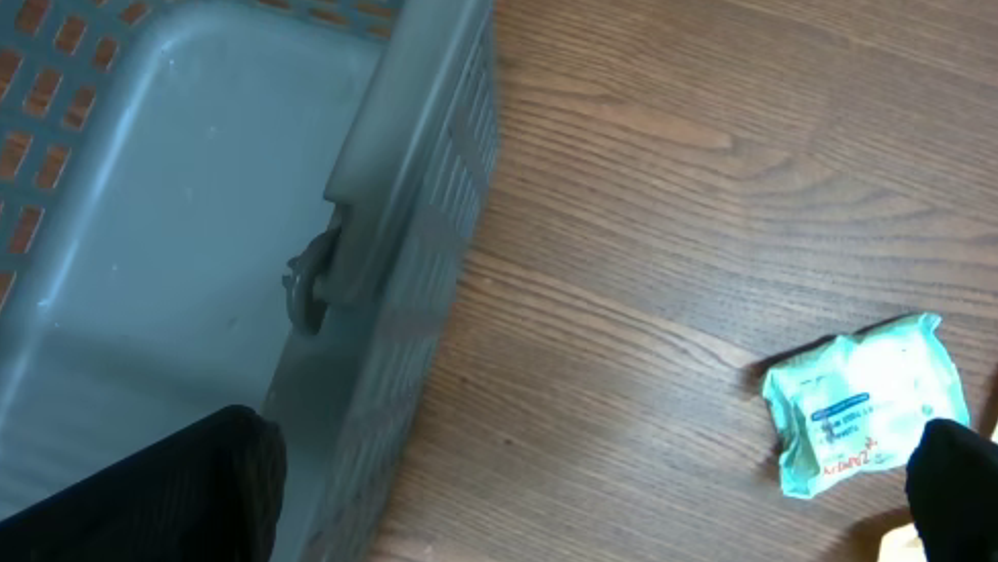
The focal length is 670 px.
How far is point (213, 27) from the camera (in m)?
0.404
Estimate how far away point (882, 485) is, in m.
0.381
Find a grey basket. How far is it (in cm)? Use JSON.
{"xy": [211, 45], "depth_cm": 40.3}
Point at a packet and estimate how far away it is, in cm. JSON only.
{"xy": [857, 393], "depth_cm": 36.6}
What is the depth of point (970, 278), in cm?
40.0
